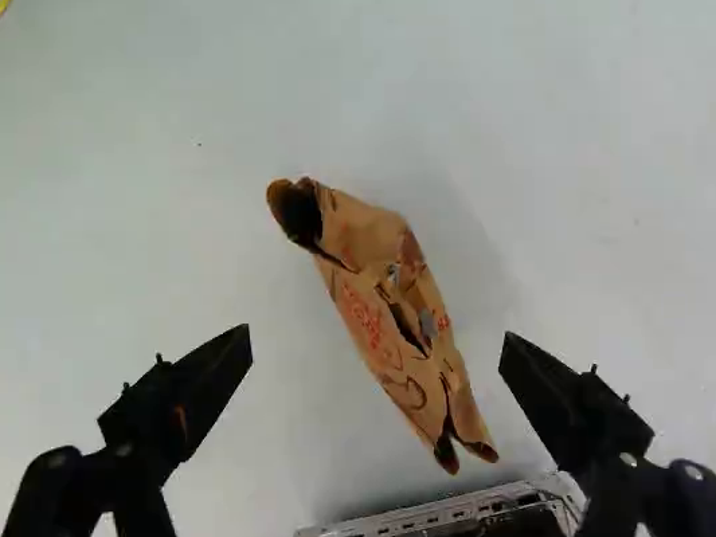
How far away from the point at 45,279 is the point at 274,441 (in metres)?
0.627

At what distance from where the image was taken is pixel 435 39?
62.3 cm

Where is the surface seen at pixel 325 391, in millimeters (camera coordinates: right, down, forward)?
(-69, 266, 707)

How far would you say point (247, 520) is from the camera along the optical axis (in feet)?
2.466

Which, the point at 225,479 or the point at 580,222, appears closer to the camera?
the point at 580,222

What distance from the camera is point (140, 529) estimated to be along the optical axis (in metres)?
0.086

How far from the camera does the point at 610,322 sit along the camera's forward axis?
63.7 cm

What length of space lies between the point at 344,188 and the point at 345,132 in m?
0.114

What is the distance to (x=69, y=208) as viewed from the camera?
72.1 centimetres

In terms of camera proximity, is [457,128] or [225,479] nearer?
[457,128]

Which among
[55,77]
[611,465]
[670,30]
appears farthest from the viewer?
[55,77]

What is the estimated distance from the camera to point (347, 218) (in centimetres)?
38.2

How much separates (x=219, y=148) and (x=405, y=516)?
846mm

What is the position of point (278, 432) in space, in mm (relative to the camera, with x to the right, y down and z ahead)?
(-175, 365, 725)

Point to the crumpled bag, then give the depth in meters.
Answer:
[383, 302], 0.349 meters

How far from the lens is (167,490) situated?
0.765m

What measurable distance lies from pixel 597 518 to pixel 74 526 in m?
0.159

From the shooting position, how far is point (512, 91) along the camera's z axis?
2.028 ft
